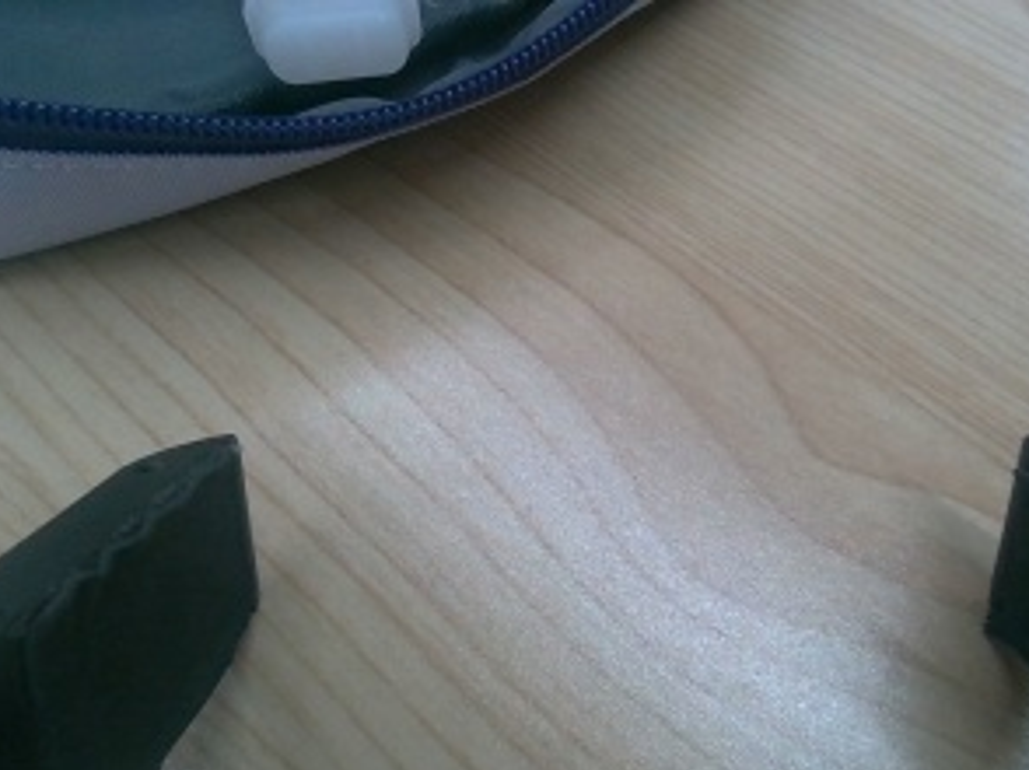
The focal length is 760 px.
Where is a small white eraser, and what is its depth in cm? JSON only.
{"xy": [323, 40], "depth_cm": 10.7}
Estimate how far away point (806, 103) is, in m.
0.136
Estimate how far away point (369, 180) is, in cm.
12.7
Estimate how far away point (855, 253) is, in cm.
12.0
